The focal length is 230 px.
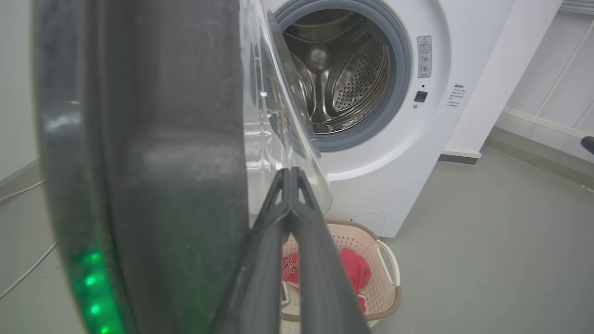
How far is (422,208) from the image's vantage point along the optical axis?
926 mm

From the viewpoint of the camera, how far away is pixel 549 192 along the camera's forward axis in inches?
43.15

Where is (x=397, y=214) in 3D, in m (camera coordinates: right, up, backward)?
(0.300, -0.161, -0.677)

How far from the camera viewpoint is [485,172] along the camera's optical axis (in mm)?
1209

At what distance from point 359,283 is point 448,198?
2.254 feet

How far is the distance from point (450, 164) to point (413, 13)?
1.08m

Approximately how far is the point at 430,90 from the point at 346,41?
377 mm

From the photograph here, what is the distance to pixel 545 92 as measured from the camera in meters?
1.28

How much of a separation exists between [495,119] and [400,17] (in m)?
1.07

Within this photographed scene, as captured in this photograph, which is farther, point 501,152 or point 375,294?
point 501,152

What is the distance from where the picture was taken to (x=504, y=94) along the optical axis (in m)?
1.04

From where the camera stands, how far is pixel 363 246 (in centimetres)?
60.9

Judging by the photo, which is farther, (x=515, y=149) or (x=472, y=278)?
(x=515, y=149)

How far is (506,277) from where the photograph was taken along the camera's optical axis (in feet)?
2.25

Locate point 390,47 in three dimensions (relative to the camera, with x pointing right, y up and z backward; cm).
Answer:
(19.2, 23.1, -46.2)

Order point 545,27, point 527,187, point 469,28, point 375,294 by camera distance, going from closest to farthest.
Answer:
point 469,28
point 375,294
point 545,27
point 527,187

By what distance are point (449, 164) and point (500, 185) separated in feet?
0.81

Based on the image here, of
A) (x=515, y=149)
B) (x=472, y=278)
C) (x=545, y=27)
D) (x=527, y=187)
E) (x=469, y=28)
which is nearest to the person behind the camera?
(x=469, y=28)

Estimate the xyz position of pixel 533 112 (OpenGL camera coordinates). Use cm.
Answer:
(148.4, 29.9, -135.3)

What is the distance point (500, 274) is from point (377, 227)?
1.393 feet

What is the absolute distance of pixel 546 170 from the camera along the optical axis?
128.7 cm

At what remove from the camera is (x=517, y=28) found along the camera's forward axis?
0.90 meters

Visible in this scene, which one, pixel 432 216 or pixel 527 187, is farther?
pixel 527 187
